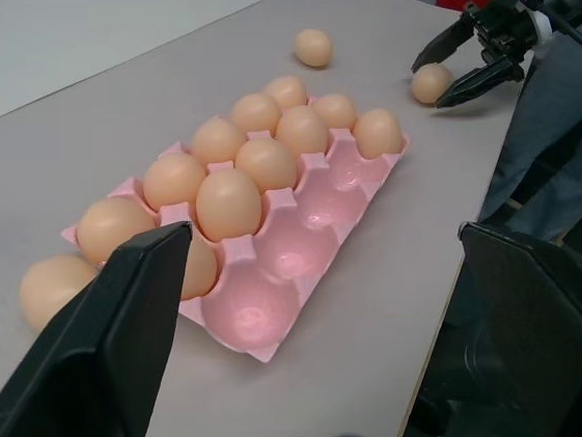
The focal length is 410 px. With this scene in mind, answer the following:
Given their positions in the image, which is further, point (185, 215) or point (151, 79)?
point (151, 79)

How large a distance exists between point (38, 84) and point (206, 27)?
0.715ft

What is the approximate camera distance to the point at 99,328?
60mm

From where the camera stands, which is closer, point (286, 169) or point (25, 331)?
point (25, 331)

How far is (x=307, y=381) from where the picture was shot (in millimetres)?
210

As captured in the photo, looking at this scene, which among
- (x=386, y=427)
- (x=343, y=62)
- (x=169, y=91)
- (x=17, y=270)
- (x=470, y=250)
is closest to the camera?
(x=470, y=250)

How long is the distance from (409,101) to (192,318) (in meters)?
0.337

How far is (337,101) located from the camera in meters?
0.322

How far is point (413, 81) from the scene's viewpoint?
16.60 inches

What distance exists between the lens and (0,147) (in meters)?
0.304

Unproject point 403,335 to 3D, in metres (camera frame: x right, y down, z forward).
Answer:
(0.064, 0.067, 0.236)

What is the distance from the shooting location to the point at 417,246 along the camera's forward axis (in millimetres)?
285

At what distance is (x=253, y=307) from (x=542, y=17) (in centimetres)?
35.3

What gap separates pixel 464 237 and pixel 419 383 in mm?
144

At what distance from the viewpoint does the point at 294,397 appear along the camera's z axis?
20.3 cm

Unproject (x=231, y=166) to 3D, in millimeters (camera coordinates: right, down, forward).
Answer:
(-38, -33, 264)

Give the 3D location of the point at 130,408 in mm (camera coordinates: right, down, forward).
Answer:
(-26, 31, 66)

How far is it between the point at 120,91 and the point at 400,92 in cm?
28.4

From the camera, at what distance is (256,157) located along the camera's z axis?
0.255 metres

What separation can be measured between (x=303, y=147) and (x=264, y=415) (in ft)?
0.567

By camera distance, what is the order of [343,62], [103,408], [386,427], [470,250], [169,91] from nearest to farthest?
[103,408] → [470,250] → [386,427] → [169,91] → [343,62]

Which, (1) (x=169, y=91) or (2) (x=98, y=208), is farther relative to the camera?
(1) (x=169, y=91)

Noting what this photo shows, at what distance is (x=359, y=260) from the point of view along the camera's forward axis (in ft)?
0.889
